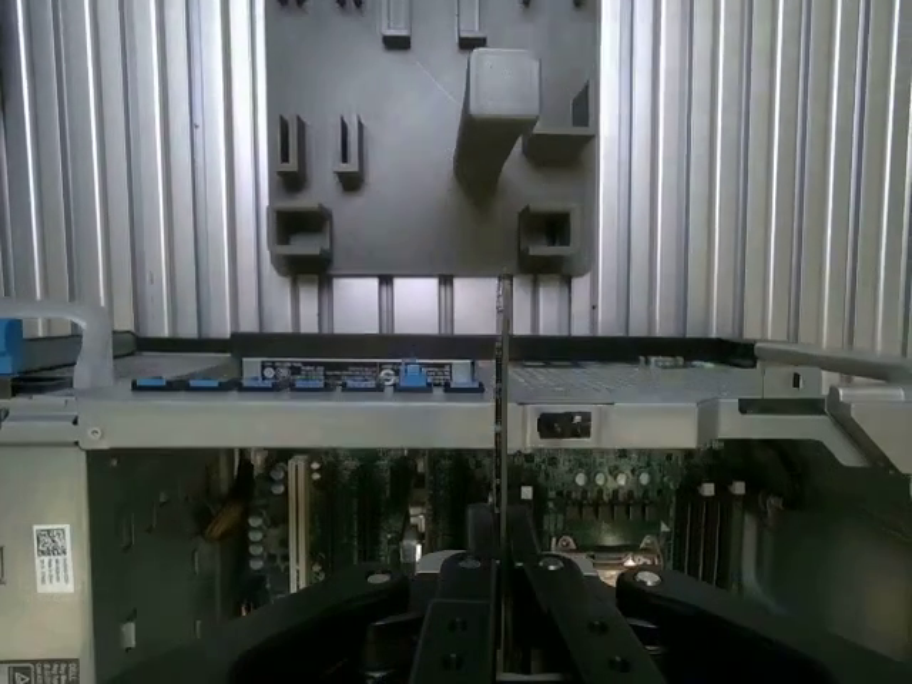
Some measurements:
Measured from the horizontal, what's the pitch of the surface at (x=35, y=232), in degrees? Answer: ~0 degrees.
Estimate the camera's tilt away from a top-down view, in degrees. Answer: ~5 degrees.
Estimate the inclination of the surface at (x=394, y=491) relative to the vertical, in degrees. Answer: ~88 degrees.
